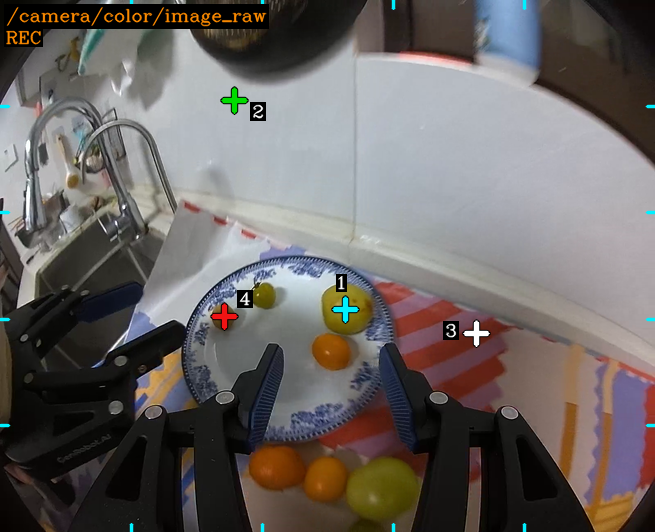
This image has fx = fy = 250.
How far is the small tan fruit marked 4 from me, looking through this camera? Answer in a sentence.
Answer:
The depth is 9.7 in.
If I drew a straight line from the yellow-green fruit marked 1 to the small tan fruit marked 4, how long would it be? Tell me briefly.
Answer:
Somewhere around 5.1 in.
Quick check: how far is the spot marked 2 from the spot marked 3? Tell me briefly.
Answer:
Roughly 15.3 in.
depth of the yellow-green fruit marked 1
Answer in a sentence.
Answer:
It's 8.6 in away.
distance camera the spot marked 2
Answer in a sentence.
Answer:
It's 9.1 in away.
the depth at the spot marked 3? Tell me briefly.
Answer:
Roughly 9.3 in from the viewpoint.
